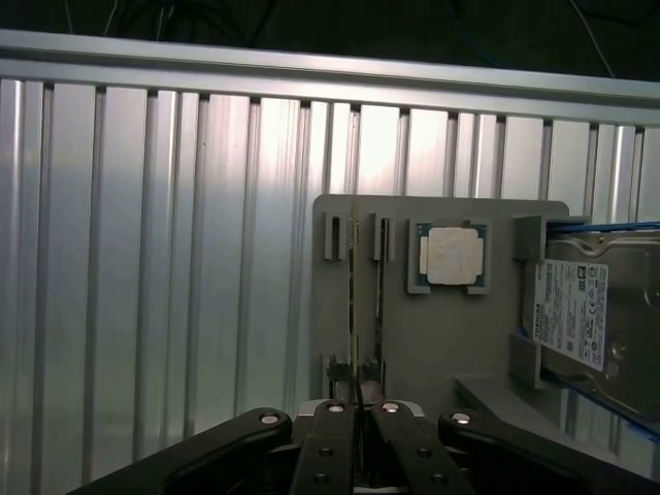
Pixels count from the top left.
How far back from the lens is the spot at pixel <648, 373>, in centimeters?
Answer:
I'd say 20.1 cm.
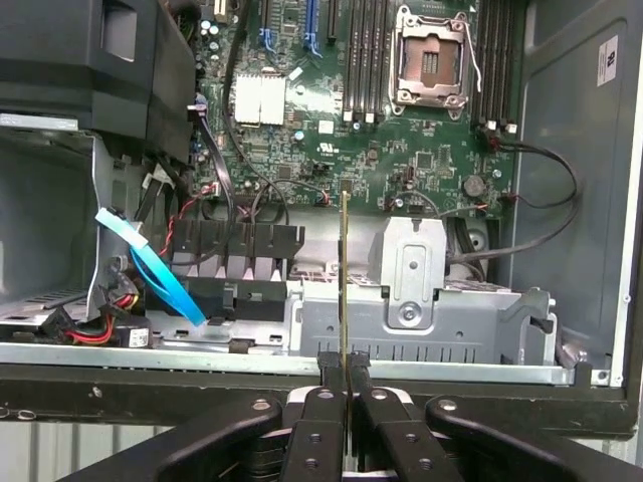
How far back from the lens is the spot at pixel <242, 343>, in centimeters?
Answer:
I'd say 28.4 cm.
